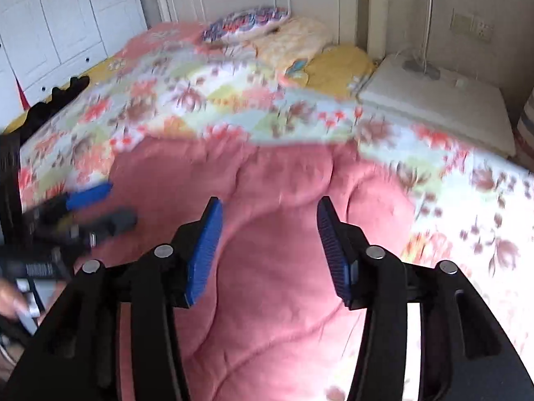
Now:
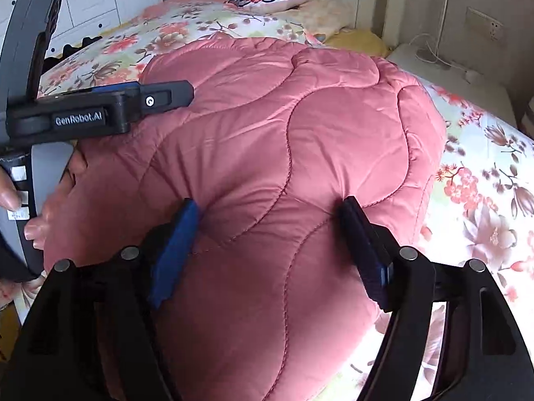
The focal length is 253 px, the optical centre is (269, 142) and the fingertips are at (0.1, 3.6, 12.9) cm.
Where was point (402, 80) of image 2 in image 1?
[357, 175]
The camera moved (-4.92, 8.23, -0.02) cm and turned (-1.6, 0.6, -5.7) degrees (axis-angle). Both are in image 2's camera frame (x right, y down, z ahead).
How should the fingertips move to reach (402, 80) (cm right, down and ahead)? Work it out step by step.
Match in image 1: (357, 175)
Lens distortion: too large to triangulate
Depth by eye: about 19.2 cm
Right of the camera: about 11.4 cm
Down from the camera: about -5.3 cm
From the fingertips = (right, down, depth) - fingertips = (11.4, -5.3, 19.2) - (0.1, 3.6, 12.9) = (11.3, -8.9, 6.3) cm
Would closing now pinch that exact spot? no
